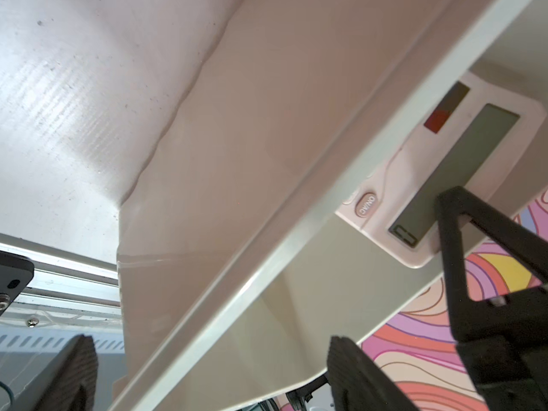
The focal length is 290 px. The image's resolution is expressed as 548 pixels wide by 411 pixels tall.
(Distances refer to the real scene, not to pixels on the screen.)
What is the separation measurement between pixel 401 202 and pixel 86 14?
230 millimetres

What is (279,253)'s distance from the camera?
9.2cm

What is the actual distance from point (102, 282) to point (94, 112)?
16.9 centimetres

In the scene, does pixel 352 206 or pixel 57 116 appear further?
pixel 352 206

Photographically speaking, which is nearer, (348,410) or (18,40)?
(348,410)

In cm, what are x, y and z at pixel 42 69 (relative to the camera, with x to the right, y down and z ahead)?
(-12.6, -7.0, 13.5)

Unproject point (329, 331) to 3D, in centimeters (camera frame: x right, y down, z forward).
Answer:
(4.9, 11.0, 28.8)

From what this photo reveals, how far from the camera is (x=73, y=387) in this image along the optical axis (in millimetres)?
64

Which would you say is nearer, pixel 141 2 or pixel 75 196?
pixel 141 2

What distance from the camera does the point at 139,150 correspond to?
0.647 feet

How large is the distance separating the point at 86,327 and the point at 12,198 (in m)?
0.173

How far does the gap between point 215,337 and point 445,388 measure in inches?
32.49

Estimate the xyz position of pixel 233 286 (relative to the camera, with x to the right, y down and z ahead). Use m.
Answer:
(-0.014, 0.025, 0.096)

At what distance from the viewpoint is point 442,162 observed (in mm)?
221

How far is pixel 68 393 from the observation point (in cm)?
6.2

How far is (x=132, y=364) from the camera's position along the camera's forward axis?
125mm

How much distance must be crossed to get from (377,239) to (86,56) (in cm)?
22.5

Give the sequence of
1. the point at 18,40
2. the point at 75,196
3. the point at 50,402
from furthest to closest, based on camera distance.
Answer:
1. the point at 75,196
2. the point at 18,40
3. the point at 50,402

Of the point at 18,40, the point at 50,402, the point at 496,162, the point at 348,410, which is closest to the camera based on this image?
the point at 50,402

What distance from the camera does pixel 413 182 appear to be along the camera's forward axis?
0.742ft

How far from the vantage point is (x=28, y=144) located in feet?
0.505

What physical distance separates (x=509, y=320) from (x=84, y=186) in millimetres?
265

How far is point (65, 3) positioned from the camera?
12.5 centimetres
